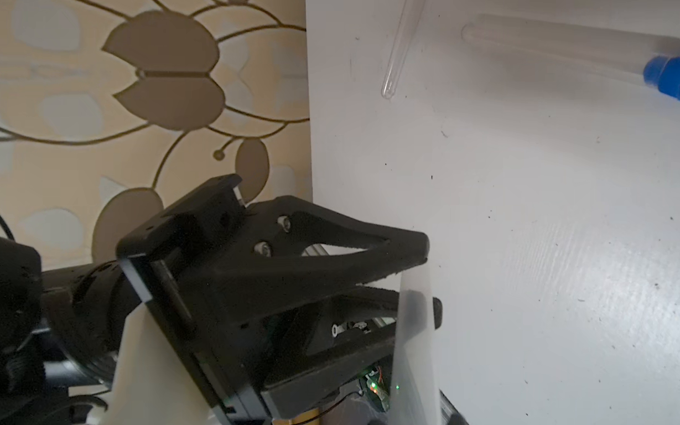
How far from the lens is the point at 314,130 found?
1.887ft

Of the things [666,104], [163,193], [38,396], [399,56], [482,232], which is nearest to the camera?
[666,104]

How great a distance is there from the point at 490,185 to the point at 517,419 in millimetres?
181

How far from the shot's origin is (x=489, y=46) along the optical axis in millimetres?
248

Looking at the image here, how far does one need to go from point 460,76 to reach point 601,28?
0.109m

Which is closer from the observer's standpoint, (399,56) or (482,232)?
(482,232)

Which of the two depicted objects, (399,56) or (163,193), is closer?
(399,56)

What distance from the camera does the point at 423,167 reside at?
33.9cm

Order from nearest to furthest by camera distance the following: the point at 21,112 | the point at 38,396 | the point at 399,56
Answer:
1. the point at 38,396
2. the point at 399,56
3. the point at 21,112

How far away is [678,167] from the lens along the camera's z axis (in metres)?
0.155

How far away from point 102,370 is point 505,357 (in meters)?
0.263

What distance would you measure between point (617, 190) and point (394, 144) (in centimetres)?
22.2

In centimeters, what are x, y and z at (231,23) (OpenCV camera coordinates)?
(-15.1, -25.6, 59.2)

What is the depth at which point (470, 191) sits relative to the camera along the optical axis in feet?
0.941

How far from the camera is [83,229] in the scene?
0.620 meters

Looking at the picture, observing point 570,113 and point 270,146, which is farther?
point 270,146

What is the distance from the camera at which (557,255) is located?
222 mm

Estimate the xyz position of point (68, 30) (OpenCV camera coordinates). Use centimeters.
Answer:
(-32.4, -20.6, 53.5)

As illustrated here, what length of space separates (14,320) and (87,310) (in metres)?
0.024

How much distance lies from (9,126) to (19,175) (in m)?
0.059

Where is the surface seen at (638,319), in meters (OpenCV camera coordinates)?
(0.168, 0.056, 0.181)

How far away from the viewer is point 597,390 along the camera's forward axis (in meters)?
0.209

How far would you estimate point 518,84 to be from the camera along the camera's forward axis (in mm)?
232
